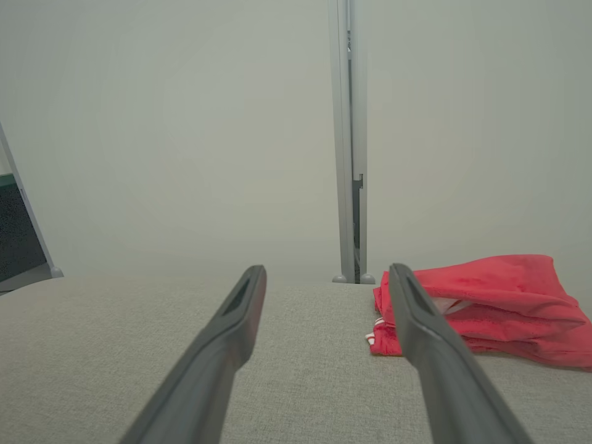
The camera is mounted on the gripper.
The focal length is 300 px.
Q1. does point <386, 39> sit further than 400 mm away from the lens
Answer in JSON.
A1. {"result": true}

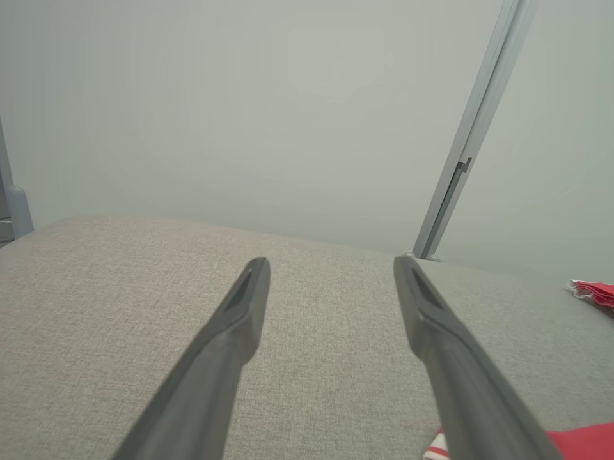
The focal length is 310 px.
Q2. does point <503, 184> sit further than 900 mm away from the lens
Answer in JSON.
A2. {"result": false}

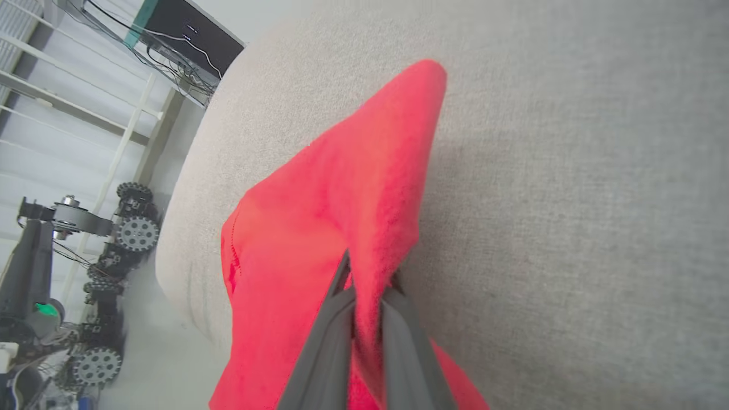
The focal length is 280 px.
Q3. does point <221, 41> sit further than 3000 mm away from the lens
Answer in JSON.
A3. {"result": false}

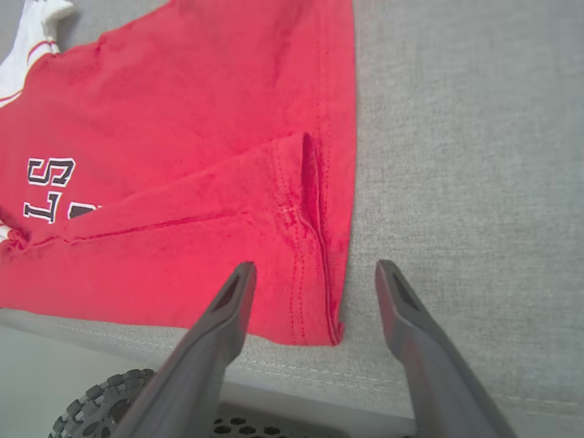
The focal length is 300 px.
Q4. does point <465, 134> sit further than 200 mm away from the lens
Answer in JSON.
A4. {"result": false}

